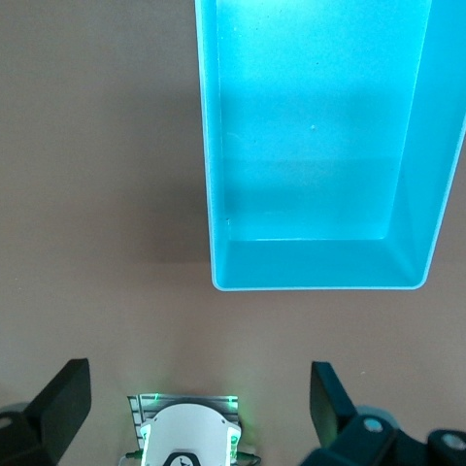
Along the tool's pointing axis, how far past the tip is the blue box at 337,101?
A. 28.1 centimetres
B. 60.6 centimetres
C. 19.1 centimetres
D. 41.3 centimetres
A.
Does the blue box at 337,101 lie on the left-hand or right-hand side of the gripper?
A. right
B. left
A.
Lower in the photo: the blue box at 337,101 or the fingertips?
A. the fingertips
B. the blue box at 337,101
A.
